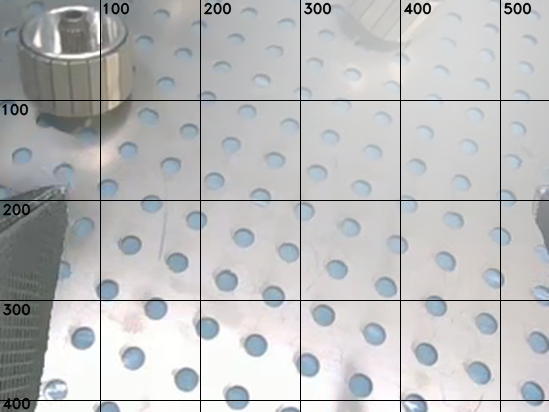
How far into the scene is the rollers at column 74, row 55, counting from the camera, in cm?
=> 19.5
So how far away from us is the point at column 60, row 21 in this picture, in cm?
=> 21.1
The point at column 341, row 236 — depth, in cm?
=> 21.2
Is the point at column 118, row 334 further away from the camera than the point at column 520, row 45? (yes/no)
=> No
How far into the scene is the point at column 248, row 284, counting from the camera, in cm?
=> 20.0
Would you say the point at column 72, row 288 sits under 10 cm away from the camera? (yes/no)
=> No
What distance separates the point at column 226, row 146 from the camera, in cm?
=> 22.4
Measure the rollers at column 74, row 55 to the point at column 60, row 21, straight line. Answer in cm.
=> 2.5
